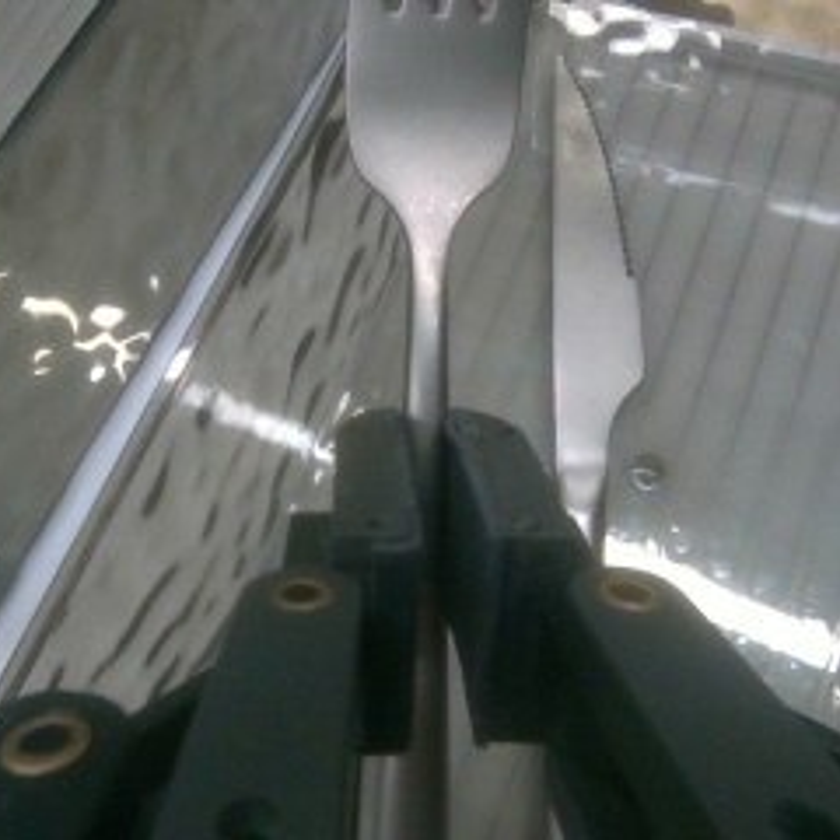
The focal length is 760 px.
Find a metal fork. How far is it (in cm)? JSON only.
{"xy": [432, 47], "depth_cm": 9.1}
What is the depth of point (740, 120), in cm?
20.0
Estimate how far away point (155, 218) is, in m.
0.178
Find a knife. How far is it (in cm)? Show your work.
Pixel: (596, 295)
Endpoints: (554, 304), (638, 304)
Size in pixels = 638 - 554 = 84 px
True size ≈ 2.0 cm
Distance = focal length · true size / size in pixels = 760 · 2.0 / 84 = 18.1 cm
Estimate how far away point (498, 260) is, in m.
0.197
